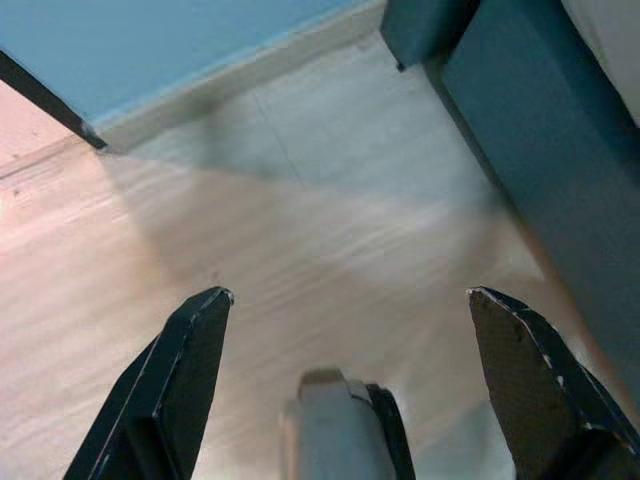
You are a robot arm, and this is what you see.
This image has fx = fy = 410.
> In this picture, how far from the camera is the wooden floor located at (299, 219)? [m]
Roughly 0.569 m.
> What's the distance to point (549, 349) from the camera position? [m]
Point (549, 349) sits about 0.077 m away.
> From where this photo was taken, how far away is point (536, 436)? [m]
The camera is 0.079 m from point (536, 436).
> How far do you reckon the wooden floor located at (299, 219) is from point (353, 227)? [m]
Straight line: 0.076 m.
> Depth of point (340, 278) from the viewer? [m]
Approximately 0.552 m.
